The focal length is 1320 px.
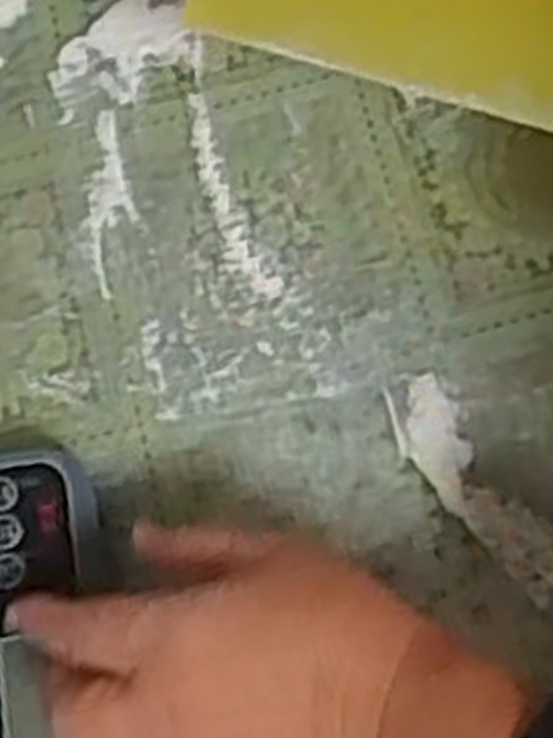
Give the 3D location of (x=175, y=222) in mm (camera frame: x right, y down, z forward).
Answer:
(-43, -63, 562)

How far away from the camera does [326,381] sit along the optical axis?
1.779ft

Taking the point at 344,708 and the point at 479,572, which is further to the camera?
the point at 479,572

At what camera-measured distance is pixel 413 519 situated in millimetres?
537

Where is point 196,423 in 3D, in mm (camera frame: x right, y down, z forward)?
(-32, 21, 545)

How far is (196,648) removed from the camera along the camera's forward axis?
438mm

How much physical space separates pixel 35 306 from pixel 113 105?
9.4 centimetres

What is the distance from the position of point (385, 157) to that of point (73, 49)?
146 mm

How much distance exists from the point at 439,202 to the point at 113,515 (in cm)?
18.7

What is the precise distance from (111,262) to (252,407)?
86mm

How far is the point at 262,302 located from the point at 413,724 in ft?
0.63

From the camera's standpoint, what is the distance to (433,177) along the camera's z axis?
0.56m

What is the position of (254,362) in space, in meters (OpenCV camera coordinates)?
(-0.009, -0.003, 0.546)

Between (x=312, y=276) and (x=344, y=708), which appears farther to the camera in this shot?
(x=312, y=276)

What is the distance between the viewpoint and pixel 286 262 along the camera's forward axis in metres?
0.56

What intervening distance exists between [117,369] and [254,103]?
130 millimetres

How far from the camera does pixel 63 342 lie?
0.56 metres

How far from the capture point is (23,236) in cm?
56.8

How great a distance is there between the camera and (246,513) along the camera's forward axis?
53.9 cm

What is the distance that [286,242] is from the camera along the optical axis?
0.56 m

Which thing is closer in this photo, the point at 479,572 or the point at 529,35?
the point at 529,35
